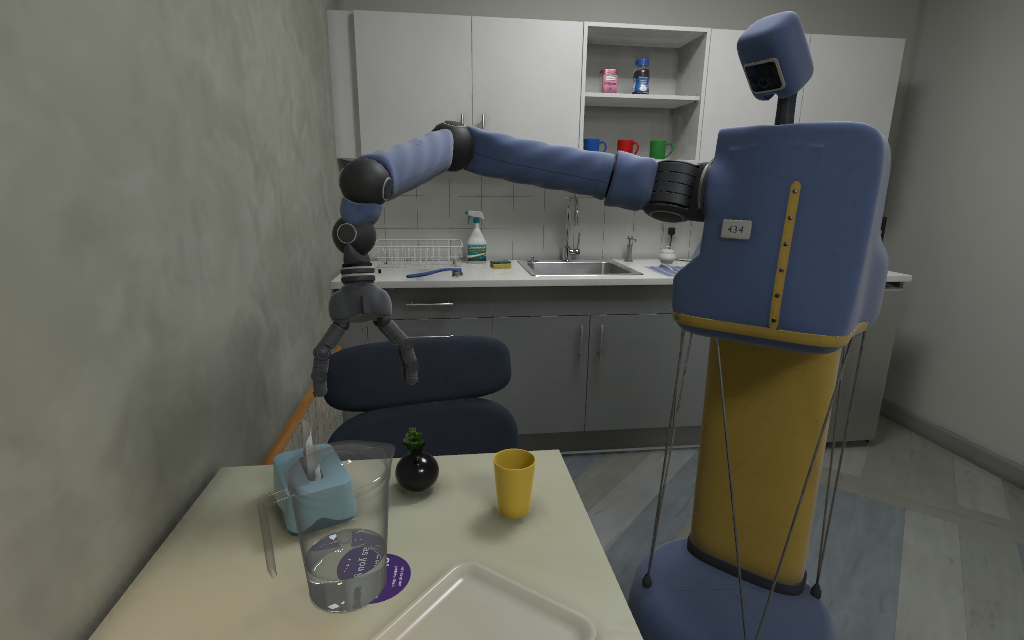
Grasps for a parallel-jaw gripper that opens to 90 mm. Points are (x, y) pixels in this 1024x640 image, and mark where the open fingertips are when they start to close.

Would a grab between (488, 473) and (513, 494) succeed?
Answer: Yes

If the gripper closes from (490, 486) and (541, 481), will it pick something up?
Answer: Yes

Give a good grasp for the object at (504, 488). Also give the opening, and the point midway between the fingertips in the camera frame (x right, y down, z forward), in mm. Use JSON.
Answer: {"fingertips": [[488, 482], [537, 485]], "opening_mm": 83, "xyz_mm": [2, 279, 902]}

